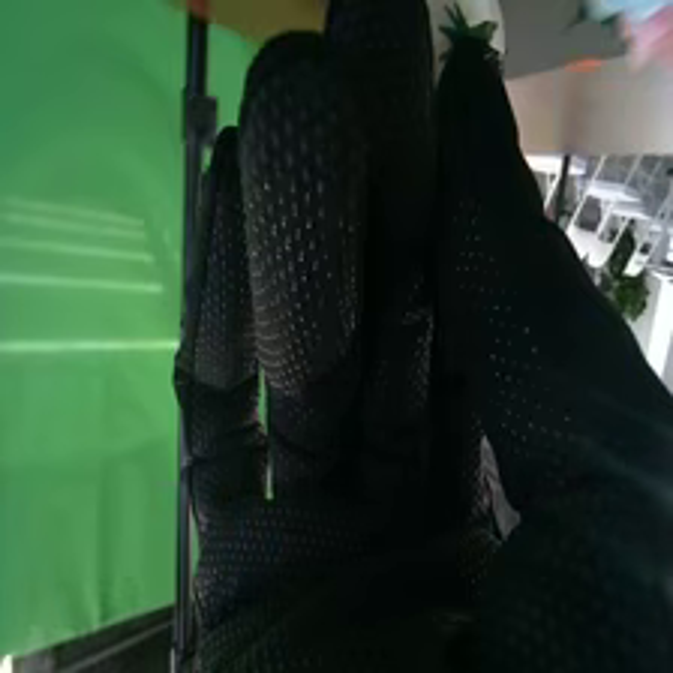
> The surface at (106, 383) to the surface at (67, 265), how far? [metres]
0.23m
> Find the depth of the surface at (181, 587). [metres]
0.43m
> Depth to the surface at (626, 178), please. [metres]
3.13m
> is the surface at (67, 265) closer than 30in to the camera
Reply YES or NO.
NO
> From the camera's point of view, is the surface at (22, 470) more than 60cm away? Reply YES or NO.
YES
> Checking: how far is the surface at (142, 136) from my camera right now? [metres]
1.03m
